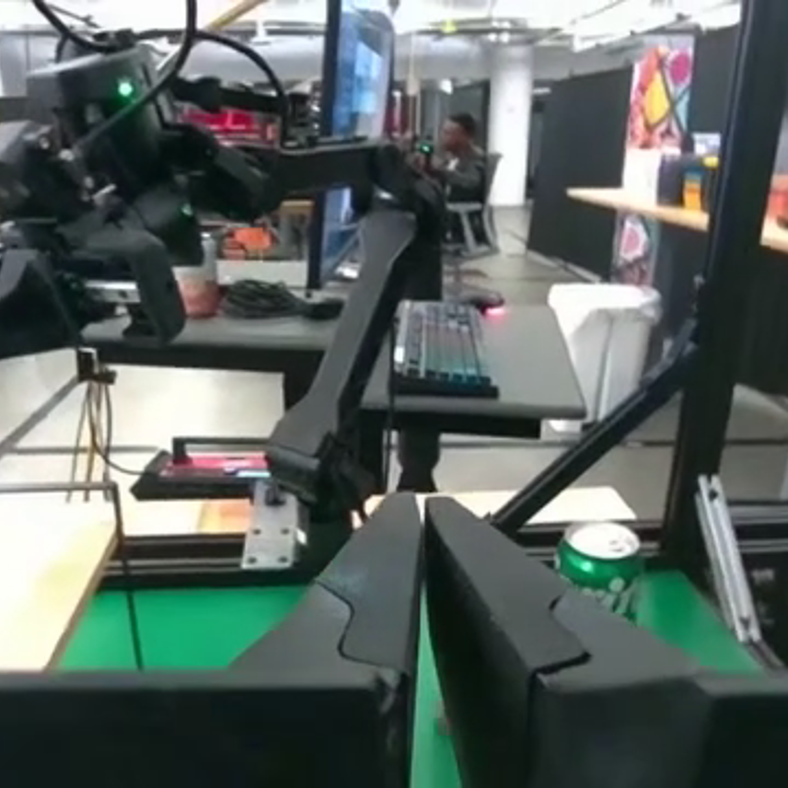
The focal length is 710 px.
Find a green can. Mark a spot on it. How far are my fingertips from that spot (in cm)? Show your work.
Where the fingertips would meet: pixel (422, 524), depth ≈ 11.0 cm
Green can: pixel (600, 546), depth ≈ 53.1 cm
Ahead = object depth - fingertip depth = 53.1 - 11.0 = 42.1 cm
Right of the fingertips ≈ 17.3 cm
Down from the fingertips ≈ 9.0 cm
Total distance = √(ahead² + right² + down²) = √(42.1² + 17.3² + 9.0²) = 46.4 cm
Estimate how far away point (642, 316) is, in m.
2.816
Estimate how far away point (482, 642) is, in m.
0.073
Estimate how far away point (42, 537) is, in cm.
50.9
